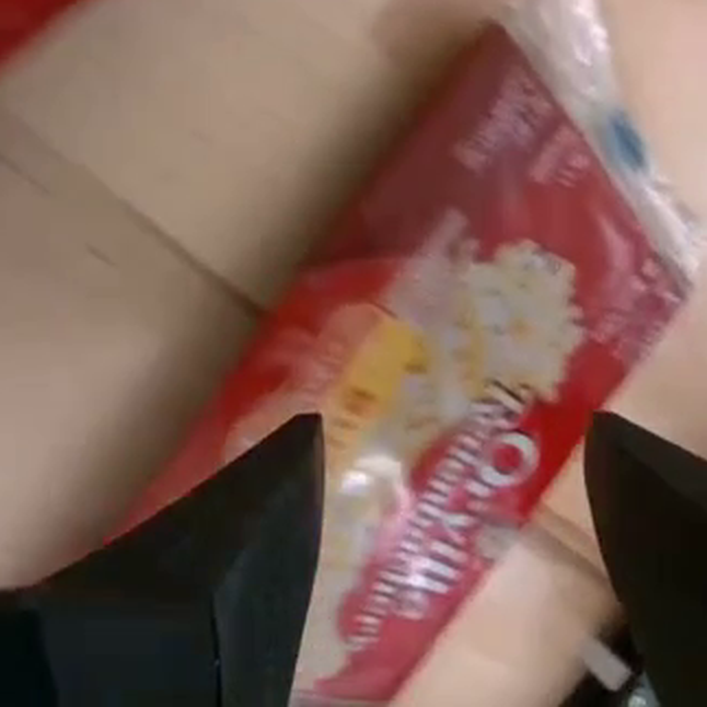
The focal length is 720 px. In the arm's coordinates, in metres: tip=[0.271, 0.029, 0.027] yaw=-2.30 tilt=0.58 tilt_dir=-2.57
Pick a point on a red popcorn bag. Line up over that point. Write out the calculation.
Red popcorn bag: pixel (454, 392)
Spot straight below the gripper: (374, 355)
Error right in the image: about 0.019 m
Error up in the image: about -0.015 m
Image right, in the arm's axes = (cos(yaw), sin(yaw)) = (cos(-2.30), sin(-2.30)) = (-0.666, -0.746)
Image up, in the arm's axes = (-sin(yaw), cos(yaw)) = (0.746, -0.666)
Move = error right * image right + error up * image up = 0.019 * (-0.666, -0.746) + (-0.015) * (0.746, -0.666) = (-0.024, -0.004) m
Target = tip + move = (0.271, 0.029) + (-0.024, -0.004) = (0.247, 0.025) m
Length of the move = sqrt((-0.024)^2 + (-0.004)^2) = 0.024 m
Already lined up (within 0.02 m)? 0.024 >= 0.02, so no
